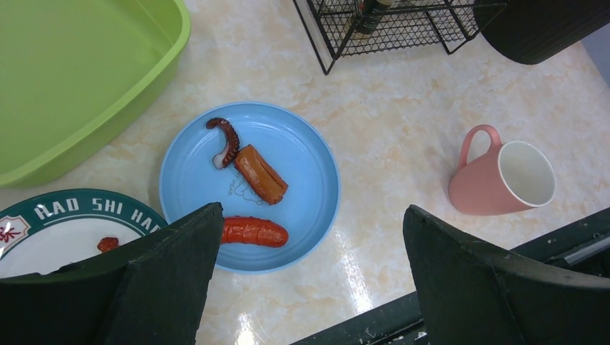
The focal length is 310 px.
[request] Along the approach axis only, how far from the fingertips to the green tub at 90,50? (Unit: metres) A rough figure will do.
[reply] 0.27
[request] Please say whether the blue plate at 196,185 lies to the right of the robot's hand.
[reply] No
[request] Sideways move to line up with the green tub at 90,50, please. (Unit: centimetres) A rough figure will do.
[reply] left 26
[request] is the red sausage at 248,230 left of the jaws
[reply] Yes
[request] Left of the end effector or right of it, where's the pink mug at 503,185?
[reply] right
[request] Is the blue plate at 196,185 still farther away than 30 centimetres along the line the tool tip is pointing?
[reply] No
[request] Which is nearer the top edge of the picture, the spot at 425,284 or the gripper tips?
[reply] The gripper tips
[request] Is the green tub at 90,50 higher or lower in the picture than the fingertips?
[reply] Higher
